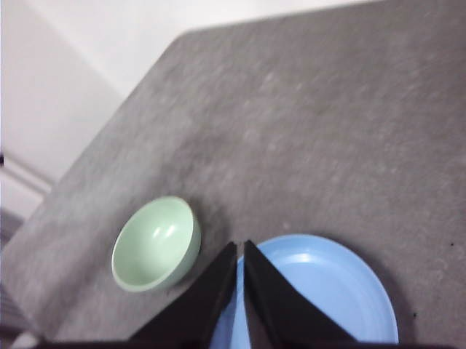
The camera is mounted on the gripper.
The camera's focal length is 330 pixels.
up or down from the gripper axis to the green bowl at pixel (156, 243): down
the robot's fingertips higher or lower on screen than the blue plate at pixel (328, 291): higher
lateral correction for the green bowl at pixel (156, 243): left
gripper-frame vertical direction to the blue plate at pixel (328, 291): down
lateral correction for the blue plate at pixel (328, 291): right
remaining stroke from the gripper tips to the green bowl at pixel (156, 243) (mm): 331
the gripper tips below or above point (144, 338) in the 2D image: above
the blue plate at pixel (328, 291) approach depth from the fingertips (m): 0.179
